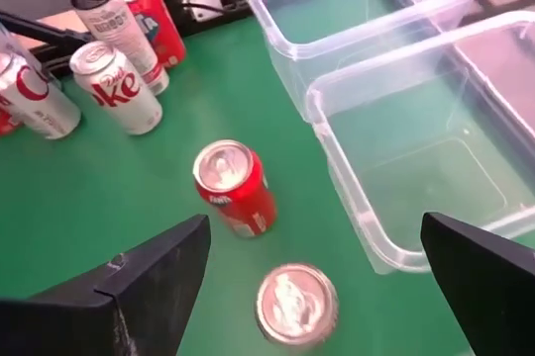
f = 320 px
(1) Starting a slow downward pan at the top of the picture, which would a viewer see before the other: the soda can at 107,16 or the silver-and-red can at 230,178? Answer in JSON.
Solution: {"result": "the soda can"}
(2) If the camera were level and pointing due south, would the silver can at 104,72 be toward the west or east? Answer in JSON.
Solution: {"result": "east"}
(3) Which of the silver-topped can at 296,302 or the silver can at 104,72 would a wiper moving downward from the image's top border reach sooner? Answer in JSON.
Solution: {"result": "the silver can"}
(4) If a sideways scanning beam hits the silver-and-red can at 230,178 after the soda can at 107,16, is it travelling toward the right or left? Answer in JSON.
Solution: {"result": "right"}
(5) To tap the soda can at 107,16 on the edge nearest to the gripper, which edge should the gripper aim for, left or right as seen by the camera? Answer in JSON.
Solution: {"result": "right"}
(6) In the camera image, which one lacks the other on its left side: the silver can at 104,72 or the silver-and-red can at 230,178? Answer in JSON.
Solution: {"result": "the silver can"}
